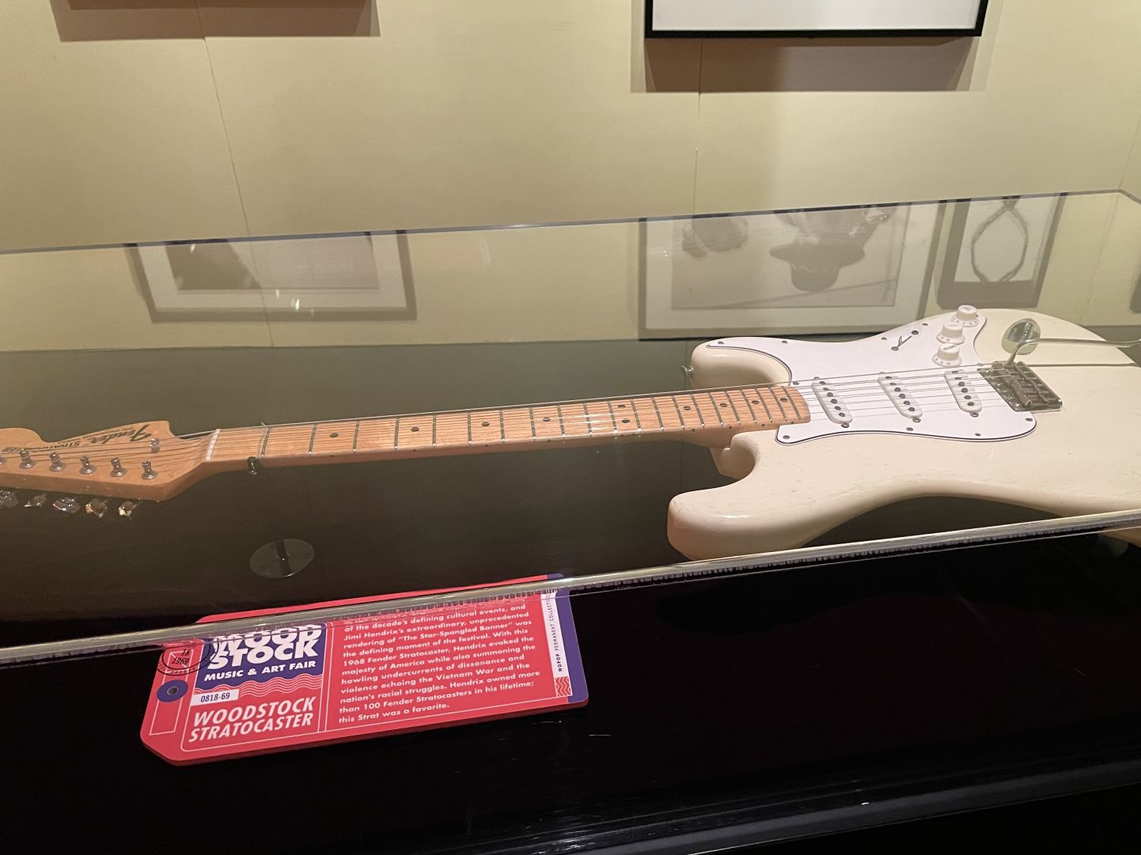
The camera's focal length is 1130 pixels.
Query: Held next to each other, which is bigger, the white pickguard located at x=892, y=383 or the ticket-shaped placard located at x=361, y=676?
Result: the ticket-shaped placard
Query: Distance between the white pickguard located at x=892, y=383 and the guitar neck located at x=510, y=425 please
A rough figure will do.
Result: 31 centimetres
